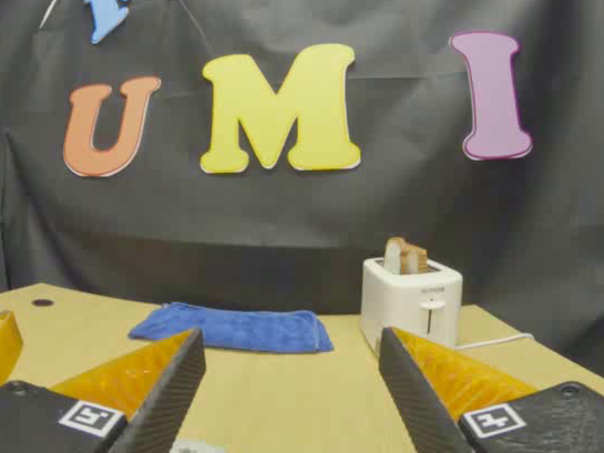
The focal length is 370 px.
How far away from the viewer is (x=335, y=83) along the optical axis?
0.72 metres

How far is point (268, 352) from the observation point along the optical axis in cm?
59.4

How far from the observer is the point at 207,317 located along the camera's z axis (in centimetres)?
71.2

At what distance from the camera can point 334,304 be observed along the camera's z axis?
772 mm

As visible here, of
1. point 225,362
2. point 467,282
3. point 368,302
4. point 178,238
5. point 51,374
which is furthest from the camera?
point 178,238

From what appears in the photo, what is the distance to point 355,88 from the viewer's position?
2.325 ft

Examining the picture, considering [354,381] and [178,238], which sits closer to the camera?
[354,381]

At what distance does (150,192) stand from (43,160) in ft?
1.51

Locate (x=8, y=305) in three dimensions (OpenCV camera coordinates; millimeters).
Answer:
(-715, 236, 655)

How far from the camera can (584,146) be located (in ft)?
1.96

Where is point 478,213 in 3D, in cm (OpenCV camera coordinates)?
(35.9, -2.7, 68.2)

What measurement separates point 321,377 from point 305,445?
0.18m

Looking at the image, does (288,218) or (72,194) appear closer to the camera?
(288,218)

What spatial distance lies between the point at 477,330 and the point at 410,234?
26.5cm

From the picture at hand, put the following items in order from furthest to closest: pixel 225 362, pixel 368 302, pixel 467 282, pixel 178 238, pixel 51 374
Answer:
pixel 178 238 > pixel 467 282 > pixel 368 302 > pixel 225 362 > pixel 51 374

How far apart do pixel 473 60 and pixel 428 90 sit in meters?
0.13

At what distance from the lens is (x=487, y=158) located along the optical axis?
650mm

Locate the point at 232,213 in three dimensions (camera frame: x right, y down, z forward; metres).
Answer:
(-0.152, -0.034, 0.790)

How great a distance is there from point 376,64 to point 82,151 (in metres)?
0.83

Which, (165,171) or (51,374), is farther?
(165,171)

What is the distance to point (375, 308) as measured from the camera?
56.4 cm

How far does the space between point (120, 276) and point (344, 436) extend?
753 millimetres

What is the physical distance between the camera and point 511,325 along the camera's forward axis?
69.2 centimetres
